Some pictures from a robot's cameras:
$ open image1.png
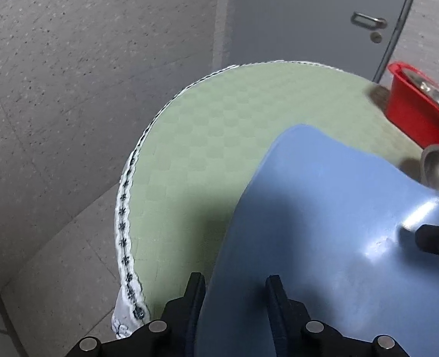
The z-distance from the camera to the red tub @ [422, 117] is 201 millimeters.
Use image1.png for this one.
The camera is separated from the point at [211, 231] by 132 millimeters.
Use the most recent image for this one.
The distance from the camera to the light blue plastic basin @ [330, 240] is 150 millimeters.
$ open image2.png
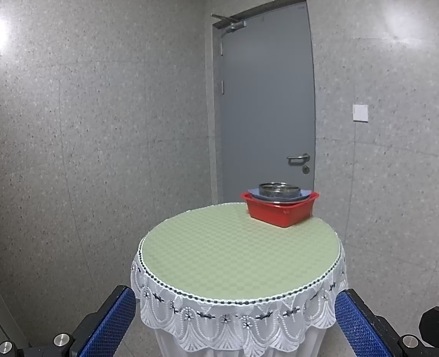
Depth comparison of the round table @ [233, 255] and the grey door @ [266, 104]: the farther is the grey door.
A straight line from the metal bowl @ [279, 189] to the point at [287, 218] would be 107 millimeters long.
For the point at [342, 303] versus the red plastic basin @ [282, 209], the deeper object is the red plastic basin @ [282, 209].
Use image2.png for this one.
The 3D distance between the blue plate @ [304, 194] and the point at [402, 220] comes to 725 millimeters.
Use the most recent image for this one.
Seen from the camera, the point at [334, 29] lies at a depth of 1105 millimeters.
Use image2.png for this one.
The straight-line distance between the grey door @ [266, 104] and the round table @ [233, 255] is 1271 millimeters.
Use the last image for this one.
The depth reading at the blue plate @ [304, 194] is 802 millimeters.
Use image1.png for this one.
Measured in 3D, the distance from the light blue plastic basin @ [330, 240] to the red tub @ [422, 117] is 206 millimeters.
